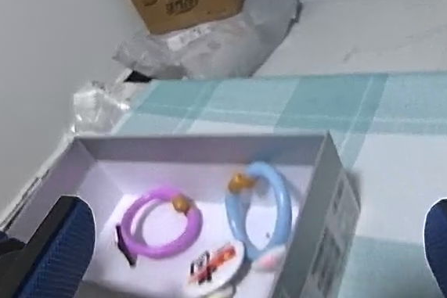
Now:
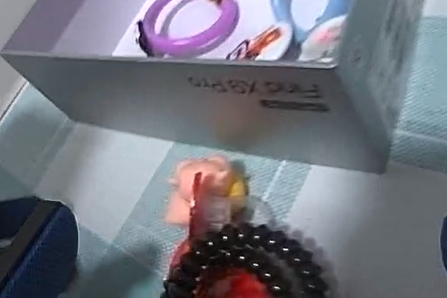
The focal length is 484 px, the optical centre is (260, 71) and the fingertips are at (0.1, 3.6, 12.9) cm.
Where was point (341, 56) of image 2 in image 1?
out of view
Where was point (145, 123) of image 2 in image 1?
out of view
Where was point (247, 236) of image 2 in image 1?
out of view
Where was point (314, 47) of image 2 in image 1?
[261, 268]
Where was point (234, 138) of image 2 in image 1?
out of view
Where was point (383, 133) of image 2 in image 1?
out of view
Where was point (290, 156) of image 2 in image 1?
out of view
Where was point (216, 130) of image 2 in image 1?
out of view
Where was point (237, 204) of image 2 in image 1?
out of view
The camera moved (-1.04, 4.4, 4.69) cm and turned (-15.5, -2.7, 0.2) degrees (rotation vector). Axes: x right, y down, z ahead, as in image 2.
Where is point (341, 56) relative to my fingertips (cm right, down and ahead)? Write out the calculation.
In image 1: out of view, so can't triangulate
Depth ~ 12.7 cm
Right of the camera = (x - centre x) * depth / focal length = (341 - 260) * 12.7 / 484 = 2.1 cm
Down from the camera = (y - centre y) * depth / focal length = (56 - 71) * 12.7 / 484 = -0.4 cm
Offset = (right, down, depth) - fingertips = (2.1, -0.4, 12.7) - (0.1, 3.6, 12.9) = (2.0, -4.0, -0.2) cm
Is that point where the fingertips would close? no
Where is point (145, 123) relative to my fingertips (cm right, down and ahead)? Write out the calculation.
In image 1: out of view, so can't triangulate
Depth ~ 21.2 cm
Right of the camera = (x - centre x) * depth / focal length = (145 - 260) * 21.2 / 484 = -5.0 cm
Down from the camera = (y - centre y) * depth / focal length = (123 - 71) * 21.2 / 484 = 2.3 cm
Offset = (right, down, depth) - fingertips = (-5.0, 2.3, 21.2) - (0.1, 3.6, 12.9) = (-5.1, -1.3, 8.3) cm
Is that point where the fingertips would close? no
